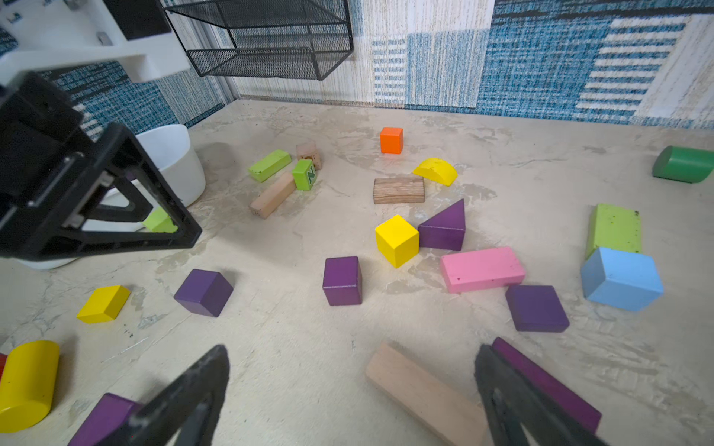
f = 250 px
Holding the purple bar at <566, 394> in place, does the gripper have to shift left to align with it horizontally? Write 1 for yes and 0 for no. 0
How far should the pink bar at <487, 268> move left/right, up/down and forward/back, in the camera's frame, to reach where the purple bar at <566, 394> is? Give it in metres. 0.015 m right, 0.060 m down and 0.062 m back
When the purple bar at <566, 394> is moved to the yellow cube at <398, 236>, does it go right or left in the photo? Left
Pretend the robot grabs the plain wooden bar at <435, 404> and brings it to the purple bar at <566, 394>. Does the gripper carry it left or right in the frame? Right
